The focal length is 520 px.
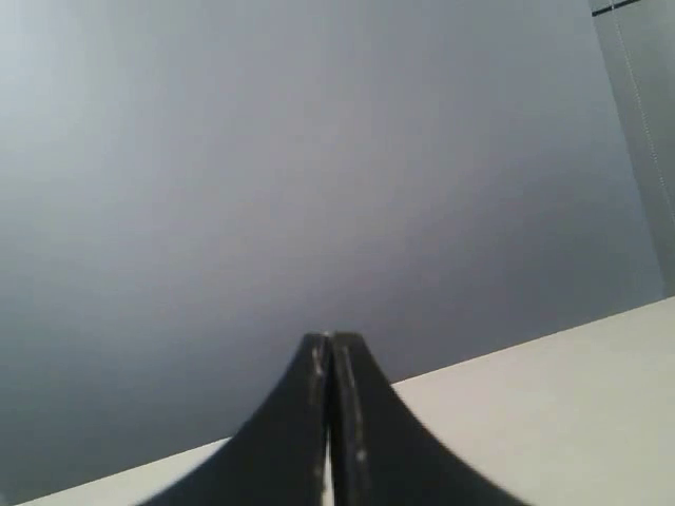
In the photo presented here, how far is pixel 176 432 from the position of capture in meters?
1.014

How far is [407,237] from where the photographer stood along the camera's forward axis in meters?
0.921

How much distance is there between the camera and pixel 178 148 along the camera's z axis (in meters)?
0.914

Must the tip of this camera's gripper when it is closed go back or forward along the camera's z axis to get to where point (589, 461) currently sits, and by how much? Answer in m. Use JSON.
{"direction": "forward", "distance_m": 0.323}

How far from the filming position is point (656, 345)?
1.881ft

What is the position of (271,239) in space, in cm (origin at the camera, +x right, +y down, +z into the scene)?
(-11.6, 1.4, 93.2)

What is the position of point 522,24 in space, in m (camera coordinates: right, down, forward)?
(0.319, -0.356, 0.899)

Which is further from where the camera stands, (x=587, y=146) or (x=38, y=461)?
(x=38, y=461)

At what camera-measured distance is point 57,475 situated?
41.85 inches

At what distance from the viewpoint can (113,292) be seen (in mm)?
969

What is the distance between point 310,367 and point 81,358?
1.041 meters

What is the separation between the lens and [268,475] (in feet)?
0.212

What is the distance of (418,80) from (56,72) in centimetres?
62.0

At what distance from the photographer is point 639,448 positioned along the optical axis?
1.429 ft

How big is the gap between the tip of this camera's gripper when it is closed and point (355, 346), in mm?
16

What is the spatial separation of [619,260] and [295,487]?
1013 millimetres

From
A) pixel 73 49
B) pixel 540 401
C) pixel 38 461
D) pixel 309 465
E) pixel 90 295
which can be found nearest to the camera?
pixel 309 465

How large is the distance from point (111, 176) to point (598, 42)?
0.870m

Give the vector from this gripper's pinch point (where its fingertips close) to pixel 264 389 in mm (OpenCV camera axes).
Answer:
(-135, 264, 860)

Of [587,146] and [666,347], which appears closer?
[666,347]

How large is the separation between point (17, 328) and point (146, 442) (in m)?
0.326

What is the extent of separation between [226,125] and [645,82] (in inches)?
28.94

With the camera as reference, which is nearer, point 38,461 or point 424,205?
point 424,205

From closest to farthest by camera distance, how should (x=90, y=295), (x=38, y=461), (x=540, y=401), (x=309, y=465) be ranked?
(x=309, y=465)
(x=540, y=401)
(x=90, y=295)
(x=38, y=461)

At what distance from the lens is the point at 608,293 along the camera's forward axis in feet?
3.099

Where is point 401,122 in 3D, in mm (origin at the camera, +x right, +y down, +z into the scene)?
(113, -190, 904)

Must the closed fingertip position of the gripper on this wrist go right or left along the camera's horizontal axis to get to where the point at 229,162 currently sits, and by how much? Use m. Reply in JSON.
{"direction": "left", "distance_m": 0.188}
